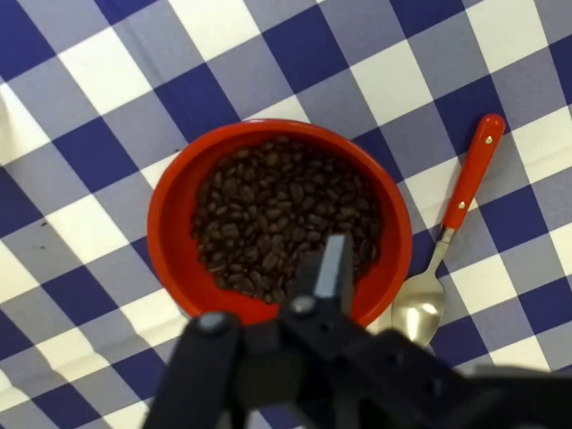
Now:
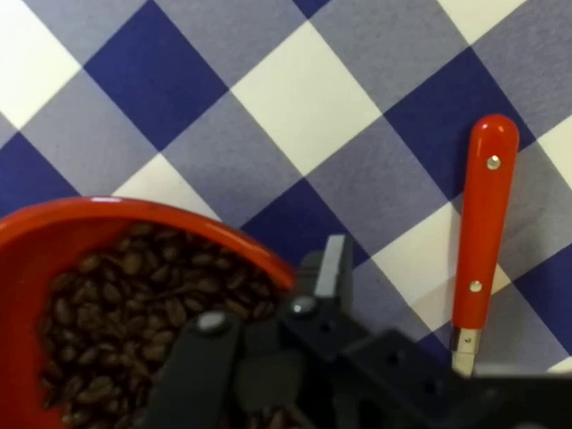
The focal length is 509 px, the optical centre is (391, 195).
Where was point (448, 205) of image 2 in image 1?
[455, 158]
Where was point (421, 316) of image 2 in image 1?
[424, 218]
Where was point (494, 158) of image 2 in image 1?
[489, 137]
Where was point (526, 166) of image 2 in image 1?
[502, 144]
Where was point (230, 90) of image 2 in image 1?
[349, 67]
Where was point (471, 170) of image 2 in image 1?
[475, 141]
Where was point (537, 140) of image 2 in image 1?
[511, 131]
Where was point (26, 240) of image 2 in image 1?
[236, 136]
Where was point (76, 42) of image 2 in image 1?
[262, 18]
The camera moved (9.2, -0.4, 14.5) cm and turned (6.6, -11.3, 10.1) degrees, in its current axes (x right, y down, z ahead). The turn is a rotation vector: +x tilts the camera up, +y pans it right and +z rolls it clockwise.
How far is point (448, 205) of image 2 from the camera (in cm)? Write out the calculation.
In image 1: (455, 158)
Lens distortion: small
Corrected for the turn = (455, 158) rotated by (-6.6, 11.3, -10.1) degrees = (557, 196)
Disparity in x = 557 - 448 = 109 px
Pixels from centre = 557 - 391 = 166 px
Depth = (focal length × move right - pixels from centre × move ahead) / disparity = (509 × 9.2 - 166 × 14.5) / 109 = (4682.8 - 2407) / 109 = 2275.8 / 109 = 20.9 cm
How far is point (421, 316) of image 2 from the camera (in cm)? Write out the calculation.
In image 1: (424, 218)
Lens distortion: small
Corrected for the turn = (424, 218) rotated by (-6.6, 11.3, -10.1) degrees = (537, 263)
Disparity in x = 537 - 421 = 116 px
Pixels from centre = 537 - 391 = 146 px
Depth = (focal length × move right - pixels from centre × move ahead) / disparity = (509 × 9.2 - 146 × 14.5) / 116 = (4682.8 - 2117) / 116 = 2565.8 / 116 = 22.1 cm
